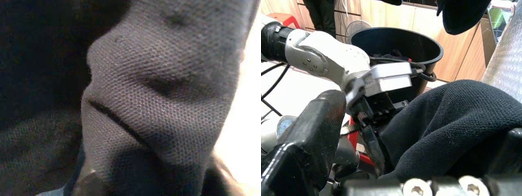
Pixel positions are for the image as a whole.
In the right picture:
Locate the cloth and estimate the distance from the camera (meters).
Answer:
(452, 122), 0.075 meters

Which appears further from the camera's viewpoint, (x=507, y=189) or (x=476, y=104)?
(x=476, y=104)

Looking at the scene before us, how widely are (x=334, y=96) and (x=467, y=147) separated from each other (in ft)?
0.215

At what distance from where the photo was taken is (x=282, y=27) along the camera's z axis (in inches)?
8.88

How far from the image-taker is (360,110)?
0.172 meters

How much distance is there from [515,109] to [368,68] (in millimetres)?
175

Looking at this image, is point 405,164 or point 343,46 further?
point 343,46

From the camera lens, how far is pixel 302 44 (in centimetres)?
20.9

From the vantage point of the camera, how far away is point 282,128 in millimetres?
338

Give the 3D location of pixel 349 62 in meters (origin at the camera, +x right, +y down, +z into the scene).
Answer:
(-0.053, -0.043, 0.208)

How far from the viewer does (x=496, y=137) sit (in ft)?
0.208

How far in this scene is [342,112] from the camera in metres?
0.088

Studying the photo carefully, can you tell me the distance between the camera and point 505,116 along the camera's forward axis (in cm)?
6.1

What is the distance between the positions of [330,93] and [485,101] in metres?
0.071

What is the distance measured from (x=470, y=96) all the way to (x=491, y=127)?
19mm

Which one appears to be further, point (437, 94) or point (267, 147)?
point (267, 147)

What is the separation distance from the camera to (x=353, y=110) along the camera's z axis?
0.178 m

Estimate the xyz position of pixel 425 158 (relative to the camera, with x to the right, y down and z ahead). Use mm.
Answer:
(18, 33, 86)
